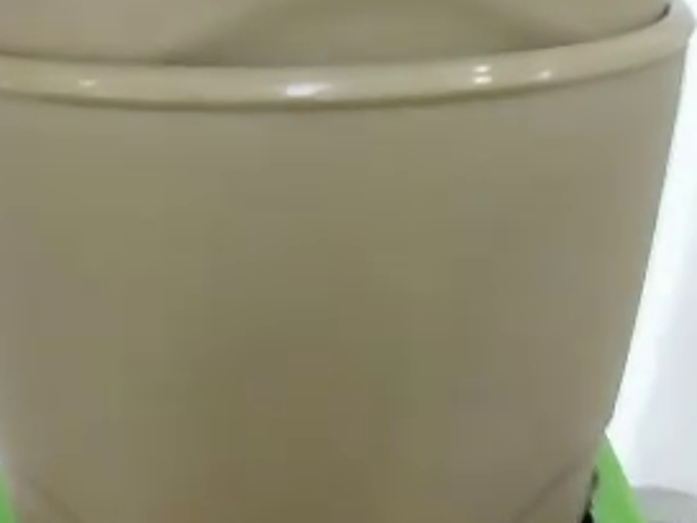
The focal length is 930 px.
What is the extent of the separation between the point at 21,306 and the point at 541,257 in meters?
0.042

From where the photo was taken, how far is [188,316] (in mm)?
68

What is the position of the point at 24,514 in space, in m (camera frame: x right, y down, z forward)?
(-0.033, 0.027, 0.090)

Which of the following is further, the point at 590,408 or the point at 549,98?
the point at 590,408

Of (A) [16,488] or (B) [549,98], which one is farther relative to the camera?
(A) [16,488]

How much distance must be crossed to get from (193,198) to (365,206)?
1.2 cm

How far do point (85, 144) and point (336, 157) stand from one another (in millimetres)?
17

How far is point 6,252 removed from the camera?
71mm

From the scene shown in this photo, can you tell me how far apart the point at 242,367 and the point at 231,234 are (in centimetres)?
1.2

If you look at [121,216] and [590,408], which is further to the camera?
[590,408]

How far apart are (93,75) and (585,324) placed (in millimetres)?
48

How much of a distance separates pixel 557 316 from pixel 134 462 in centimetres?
3.8

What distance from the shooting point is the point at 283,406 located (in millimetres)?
73

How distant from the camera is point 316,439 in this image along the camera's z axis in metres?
0.075

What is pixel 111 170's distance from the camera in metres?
0.063

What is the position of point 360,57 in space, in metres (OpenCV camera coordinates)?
(0.001, -0.013, 0.061)

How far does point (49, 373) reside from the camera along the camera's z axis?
0.248 feet

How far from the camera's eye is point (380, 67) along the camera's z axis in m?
0.060

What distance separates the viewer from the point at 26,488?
87mm

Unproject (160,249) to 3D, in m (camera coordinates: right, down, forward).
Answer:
(-0.013, -0.001, 0.065)

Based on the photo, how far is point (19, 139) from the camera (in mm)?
64
